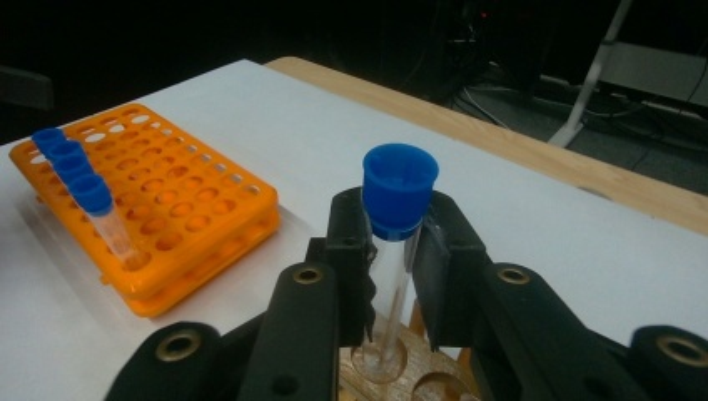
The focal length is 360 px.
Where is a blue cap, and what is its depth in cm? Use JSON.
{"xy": [399, 164], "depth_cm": 7.1}
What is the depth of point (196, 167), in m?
0.31
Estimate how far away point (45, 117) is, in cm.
91.4
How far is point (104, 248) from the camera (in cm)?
24.0
